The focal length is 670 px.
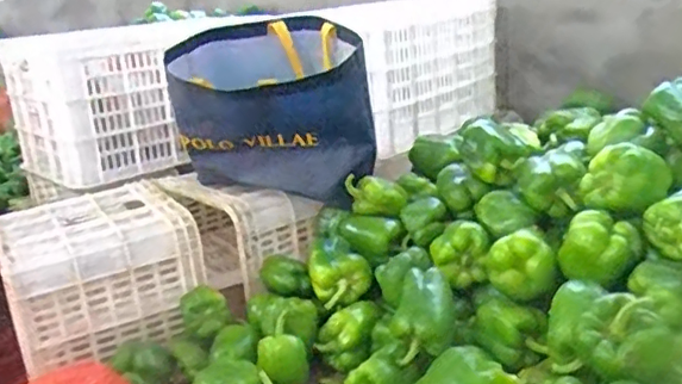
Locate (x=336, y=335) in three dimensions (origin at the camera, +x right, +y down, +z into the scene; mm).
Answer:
(-7, 215, 1009)

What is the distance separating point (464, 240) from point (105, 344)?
1.900 feet

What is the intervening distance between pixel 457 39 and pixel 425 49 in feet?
0.372

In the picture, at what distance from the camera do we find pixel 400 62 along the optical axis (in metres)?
1.309

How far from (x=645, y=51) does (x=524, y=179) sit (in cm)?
67.4

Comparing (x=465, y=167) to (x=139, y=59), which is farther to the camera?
(x=139, y=59)

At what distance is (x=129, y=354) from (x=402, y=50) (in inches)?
29.26

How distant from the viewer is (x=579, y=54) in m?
1.559

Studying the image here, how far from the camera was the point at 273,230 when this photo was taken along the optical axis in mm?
1167

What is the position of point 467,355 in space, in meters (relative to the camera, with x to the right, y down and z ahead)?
(0.142, 0.184, 0.761)

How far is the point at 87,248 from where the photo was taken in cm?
103.5

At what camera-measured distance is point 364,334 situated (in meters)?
1.008

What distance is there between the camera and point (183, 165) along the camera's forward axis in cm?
143.8

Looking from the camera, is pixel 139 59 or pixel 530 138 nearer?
pixel 530 138

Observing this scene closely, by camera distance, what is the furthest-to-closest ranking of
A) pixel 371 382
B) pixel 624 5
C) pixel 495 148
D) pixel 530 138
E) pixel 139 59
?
1. pixel 624 5
2. pixel 139 59
3. pixel 530 138
4. pixel 495 148
5. pixel 371 382

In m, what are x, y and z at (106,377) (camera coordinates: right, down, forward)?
(-0.339, 0.268, 0.961)

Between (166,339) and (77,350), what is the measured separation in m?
0.134

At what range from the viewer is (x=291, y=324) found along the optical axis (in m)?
1.014

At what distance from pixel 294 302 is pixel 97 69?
636mm

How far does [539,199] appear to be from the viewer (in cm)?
97.4

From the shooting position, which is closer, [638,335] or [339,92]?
[638,335]

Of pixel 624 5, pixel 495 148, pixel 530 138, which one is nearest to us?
pixel 495 148

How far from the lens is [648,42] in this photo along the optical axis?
1.446m
